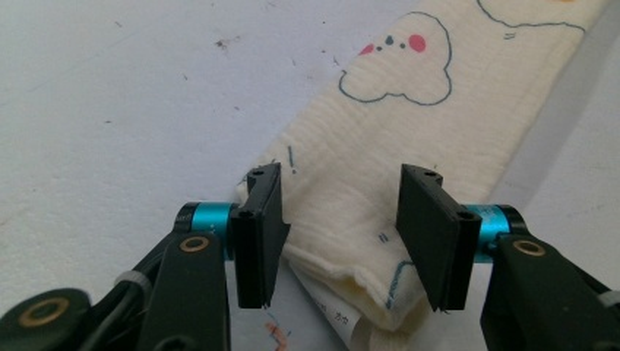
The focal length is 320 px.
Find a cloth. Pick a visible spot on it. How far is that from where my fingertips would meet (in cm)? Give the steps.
Where the fingertips would meet: pixel (338, 193), depth: about 11.2 cm
Cloth: pixel (432, 104), depth: about 14.4 cm
Forward = object depth - fingertip depth = 14.4 - 11.2 = 3.2 cm
Right of the fingertips: about 4.5 cm
Down from the fingertips: about -3.9 cm
Straight-line distance = sqrt(forward^2 + right^2 + down^2) = sqrt(3.2^2 + 4.5^2 + (-3.9)^2) = 6.8 cm
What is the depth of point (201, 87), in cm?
14.5
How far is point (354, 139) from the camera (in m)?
0.118
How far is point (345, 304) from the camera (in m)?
0.083
